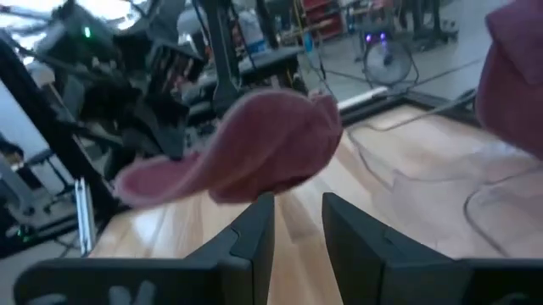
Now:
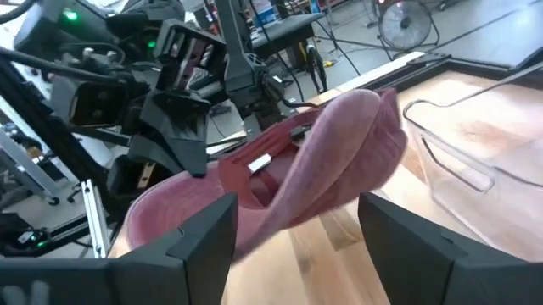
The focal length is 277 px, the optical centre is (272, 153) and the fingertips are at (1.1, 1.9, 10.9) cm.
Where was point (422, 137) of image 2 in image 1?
[359, 151]
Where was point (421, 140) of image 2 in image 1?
[358, 153]
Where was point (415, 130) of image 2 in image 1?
[356, 147]
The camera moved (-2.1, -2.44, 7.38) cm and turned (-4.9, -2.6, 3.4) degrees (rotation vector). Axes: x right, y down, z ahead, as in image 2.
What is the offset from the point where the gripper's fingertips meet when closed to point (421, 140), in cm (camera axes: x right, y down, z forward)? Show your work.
Same point in image 1: (358, 153)
Lens distortion: small
Corrected for the turn = (358, 153) rotated by (4.9, 2.6, -3.4) degrees = (372, 123)
Shift in x = 372 − 421 = -49 px
Pixels from centre = 372 − 272 = 100 px
Depth = (focal length × move right − pixels from centre × move ahead) ÷ shift = (277 × (-2.1) − 100 × 7.38) ÷ (-49) = (-581.7 − 738) ÷ (-49) = -1319.7 ÷ (-49) = 26.9 cm
Right of the camera = (x − centre x) × depth ÷ focal length = (421 − 272) × 26.9 ÷ 277 = 14.5 cm
Down from the camera = (y − centre y) × depth ÷ focal length = (140 − 153) × 26.9 ÷ 277 = -1.3 cm
Offset = (right, down, depth) − fingertips = (14.5, -1.3, 26.9) − (1.1, 1.9, 10.9) = (13.4, -3.2, 16.0) cm
Between the fingers? no
